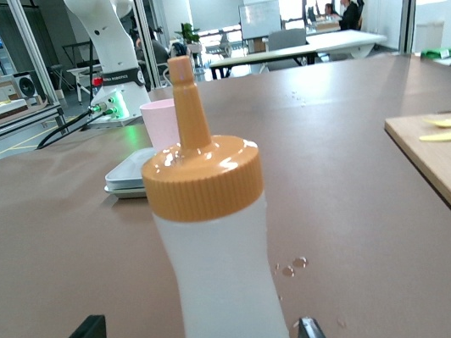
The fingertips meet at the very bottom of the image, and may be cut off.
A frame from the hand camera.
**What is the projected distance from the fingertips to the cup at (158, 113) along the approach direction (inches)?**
13.3 in.

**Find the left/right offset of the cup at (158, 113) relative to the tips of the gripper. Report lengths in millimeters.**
Left 87 mm.

